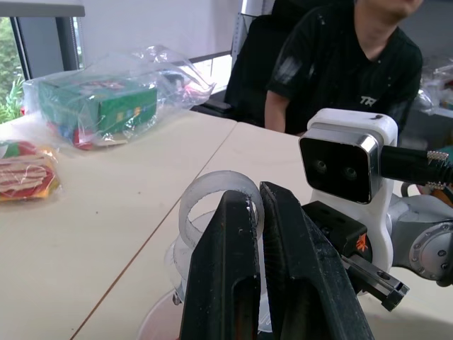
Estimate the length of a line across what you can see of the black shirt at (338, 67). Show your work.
Real size ≈ 47.1 cm
Edges: (274, 70), (422, 64)
Size in pixels = sqrt((422 - 274)^2 + (70 - 64)^2) = 148 px
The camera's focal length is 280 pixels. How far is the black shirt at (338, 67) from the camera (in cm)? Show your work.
Depth = focal length * real size / size in pixels = 280 * 47.1 / 148 = 89.1 cm
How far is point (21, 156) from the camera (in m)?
0.354
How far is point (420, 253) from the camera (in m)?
0.212
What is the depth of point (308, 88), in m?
0.909
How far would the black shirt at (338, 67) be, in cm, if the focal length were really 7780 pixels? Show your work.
Depth = focal length * real size / size in pixels = 7780 * 47.1 / 148 = 2475.9 cm
